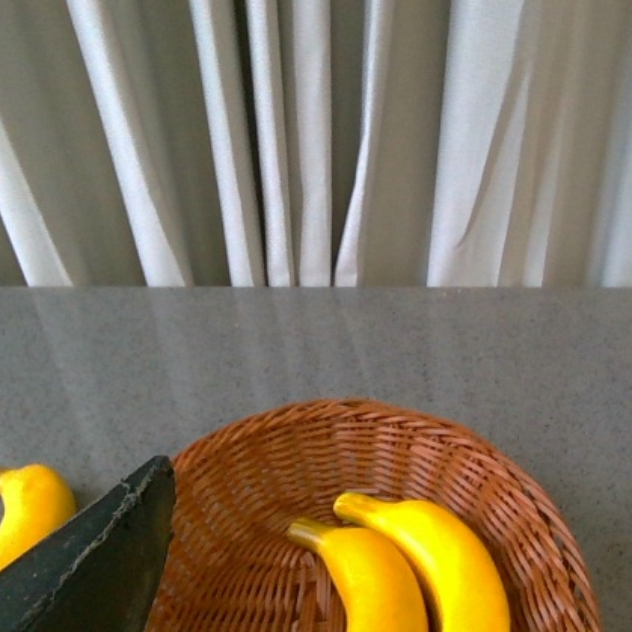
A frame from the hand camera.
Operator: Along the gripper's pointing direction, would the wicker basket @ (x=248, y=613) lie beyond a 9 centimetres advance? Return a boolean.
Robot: true
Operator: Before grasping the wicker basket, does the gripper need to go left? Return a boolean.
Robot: true
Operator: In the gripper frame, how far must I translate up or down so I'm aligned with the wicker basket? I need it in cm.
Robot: 21.9 centimetres down
